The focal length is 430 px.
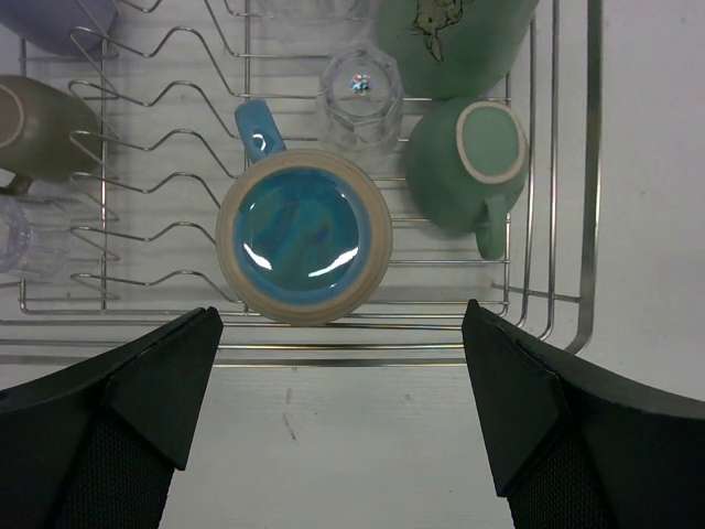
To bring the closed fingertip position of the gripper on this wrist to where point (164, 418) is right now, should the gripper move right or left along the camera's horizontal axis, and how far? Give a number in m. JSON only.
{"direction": "left", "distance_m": 0.042}

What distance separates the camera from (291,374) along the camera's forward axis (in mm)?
344

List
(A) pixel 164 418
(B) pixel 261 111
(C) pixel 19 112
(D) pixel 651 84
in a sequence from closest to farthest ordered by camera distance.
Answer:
(A) pixel 164 418
(B) pixel 261 111
(C) pixel 19 112
(D) pixel 651 84

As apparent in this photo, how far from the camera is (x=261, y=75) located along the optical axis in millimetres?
334

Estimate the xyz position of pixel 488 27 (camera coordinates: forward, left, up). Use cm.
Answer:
(23.1, -7.0, 13.1)

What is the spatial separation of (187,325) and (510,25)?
0.755ft

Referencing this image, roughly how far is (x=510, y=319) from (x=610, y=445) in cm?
29.0

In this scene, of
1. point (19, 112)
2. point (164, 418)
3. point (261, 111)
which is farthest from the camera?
point (19, 112)

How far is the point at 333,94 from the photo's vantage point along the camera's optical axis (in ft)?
0.810

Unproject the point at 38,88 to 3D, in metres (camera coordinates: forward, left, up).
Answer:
(0.271, 0.205, 0.114)

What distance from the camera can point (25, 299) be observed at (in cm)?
33.4

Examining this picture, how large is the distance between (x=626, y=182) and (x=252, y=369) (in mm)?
331

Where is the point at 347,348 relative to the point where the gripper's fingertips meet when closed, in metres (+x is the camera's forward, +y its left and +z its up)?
(0.194, 0.001, -0.040)

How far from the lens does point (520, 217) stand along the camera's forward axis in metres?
0.336

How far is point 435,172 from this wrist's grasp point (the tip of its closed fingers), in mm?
160

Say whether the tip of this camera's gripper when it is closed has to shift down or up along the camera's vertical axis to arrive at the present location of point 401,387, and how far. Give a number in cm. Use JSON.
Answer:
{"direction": "down", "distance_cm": 7.1}

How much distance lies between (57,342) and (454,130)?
34.3 centimetres

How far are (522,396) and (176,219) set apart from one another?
311mm

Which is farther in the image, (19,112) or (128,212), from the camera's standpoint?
(128,212)

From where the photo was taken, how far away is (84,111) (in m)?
0.300

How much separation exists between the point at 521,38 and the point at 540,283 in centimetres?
17.8

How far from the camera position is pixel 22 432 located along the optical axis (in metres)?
0.064

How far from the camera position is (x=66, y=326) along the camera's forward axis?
34.4cm

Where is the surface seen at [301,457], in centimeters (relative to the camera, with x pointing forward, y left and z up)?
(34.7, 4.7, -15.4)

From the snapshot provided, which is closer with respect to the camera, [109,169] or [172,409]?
[172,409]

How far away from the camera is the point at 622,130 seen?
33.3 cm

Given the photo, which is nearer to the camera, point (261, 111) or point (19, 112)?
point (261, 111)
